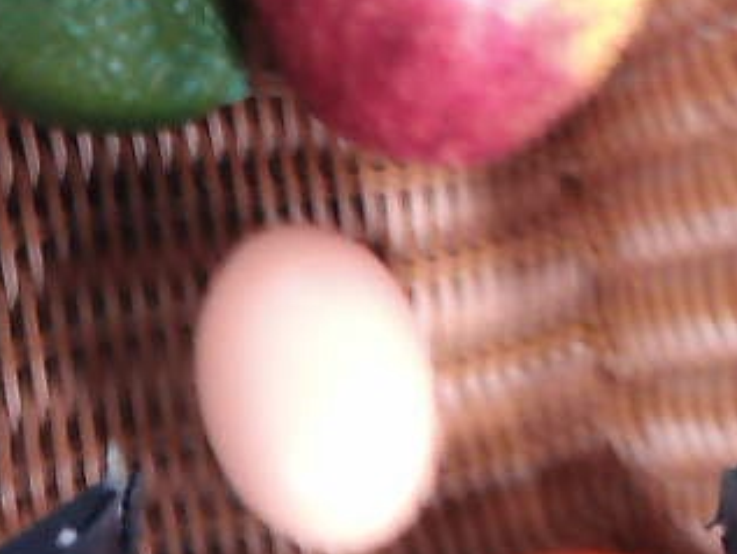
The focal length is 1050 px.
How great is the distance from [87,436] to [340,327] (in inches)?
2.52

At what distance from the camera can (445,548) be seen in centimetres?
22.4

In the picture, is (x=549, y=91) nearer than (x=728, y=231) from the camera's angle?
Yes

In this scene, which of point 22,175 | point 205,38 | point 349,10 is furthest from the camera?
point 22,175

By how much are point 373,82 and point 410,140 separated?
1.7cm

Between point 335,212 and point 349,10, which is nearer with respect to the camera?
point 349,10

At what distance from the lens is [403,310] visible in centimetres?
19.4

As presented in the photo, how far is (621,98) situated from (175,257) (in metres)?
0.099

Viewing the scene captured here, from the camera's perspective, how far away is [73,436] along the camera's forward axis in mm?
217

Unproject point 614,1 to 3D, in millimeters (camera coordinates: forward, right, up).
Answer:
(173, 41, 46)

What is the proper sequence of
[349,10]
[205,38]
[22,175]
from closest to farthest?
[349,10]
[205,38]
[22,175]

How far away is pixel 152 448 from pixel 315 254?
58 mm

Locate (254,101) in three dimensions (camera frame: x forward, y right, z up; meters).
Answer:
(0.228, -0.024, 0.038)

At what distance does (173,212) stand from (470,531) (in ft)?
0.301

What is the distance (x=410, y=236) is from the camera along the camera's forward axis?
0.229 meters

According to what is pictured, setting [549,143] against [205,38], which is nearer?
[205,38]

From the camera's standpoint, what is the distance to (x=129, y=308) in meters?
0.221

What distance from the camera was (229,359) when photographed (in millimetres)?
186

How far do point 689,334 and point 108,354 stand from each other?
0.118 m

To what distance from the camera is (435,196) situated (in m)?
0.230

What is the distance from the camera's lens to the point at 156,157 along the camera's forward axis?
0.732ft

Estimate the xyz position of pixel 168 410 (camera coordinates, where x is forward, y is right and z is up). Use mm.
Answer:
(218, -40, -27)

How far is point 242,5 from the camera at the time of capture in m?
0.201
